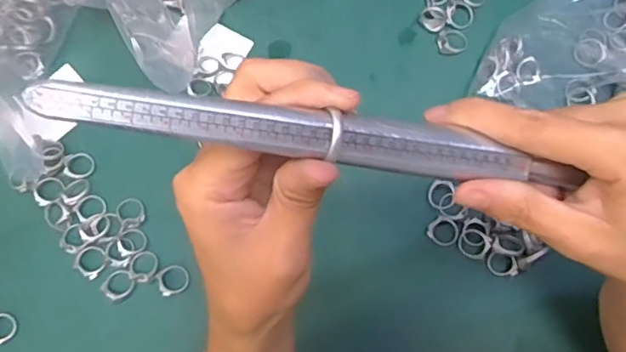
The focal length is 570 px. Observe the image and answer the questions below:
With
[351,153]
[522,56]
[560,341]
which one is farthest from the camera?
[522,56]

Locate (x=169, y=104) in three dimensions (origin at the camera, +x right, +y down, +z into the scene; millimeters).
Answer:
(-46, -23, 181)

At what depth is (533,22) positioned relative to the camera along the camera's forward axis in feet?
1.71

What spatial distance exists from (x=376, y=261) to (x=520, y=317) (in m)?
0.12

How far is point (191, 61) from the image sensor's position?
0.53 meters

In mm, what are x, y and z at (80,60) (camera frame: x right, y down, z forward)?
(-221, -109, 536)

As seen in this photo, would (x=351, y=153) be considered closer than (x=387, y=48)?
Yes

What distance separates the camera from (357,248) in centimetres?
45.3

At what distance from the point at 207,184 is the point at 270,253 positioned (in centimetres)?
3.6

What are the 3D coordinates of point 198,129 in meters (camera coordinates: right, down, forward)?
(-0.037, -0.015, 0.184)

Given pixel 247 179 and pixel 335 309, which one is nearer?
pixel 247 179

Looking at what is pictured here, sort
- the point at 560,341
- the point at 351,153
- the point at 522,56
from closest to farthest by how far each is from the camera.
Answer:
1. the point at 351,153
2. the point at 560,341
3. the point at 522,56

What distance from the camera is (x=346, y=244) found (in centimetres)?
45.2

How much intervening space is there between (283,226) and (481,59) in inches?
14.21

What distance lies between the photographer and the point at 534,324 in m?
0.45

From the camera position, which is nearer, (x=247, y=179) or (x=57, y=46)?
(x=247, y=179)

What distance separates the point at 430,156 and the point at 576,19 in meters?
0.39

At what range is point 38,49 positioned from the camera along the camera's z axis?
1.730 feet

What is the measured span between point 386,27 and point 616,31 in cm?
20.9

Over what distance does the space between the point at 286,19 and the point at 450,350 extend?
33.0 cm

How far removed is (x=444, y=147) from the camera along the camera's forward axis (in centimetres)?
21.4

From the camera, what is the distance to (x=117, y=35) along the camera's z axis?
540mm

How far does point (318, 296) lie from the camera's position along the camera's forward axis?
453 mm
